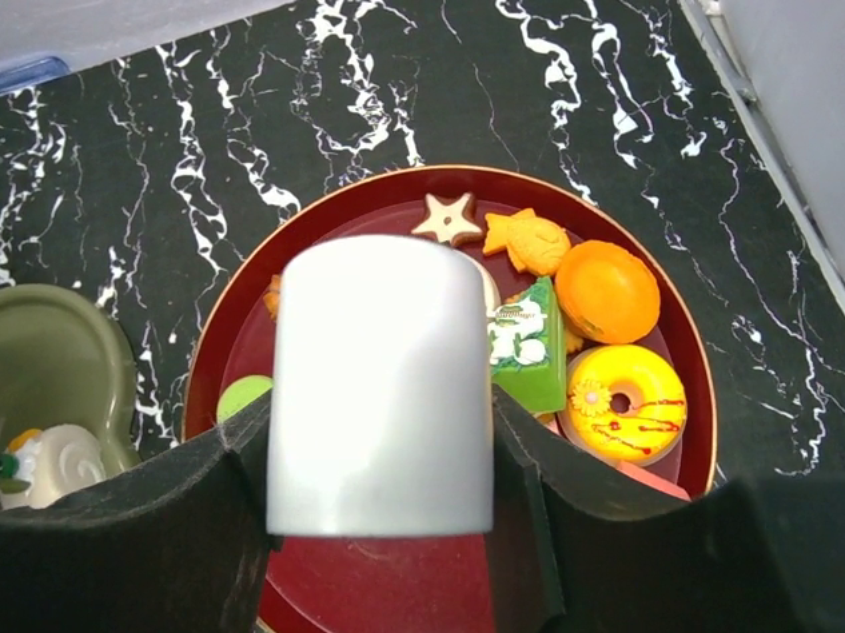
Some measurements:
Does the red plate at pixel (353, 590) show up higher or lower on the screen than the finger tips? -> The red plate at pixel (353, 590) is lower in the image.
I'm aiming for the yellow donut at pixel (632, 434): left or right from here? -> The yellow donut at pixel (632, 434)? right.
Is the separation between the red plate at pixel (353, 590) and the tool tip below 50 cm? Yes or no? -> yes
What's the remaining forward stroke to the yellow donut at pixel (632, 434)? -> 6.6 cm more.
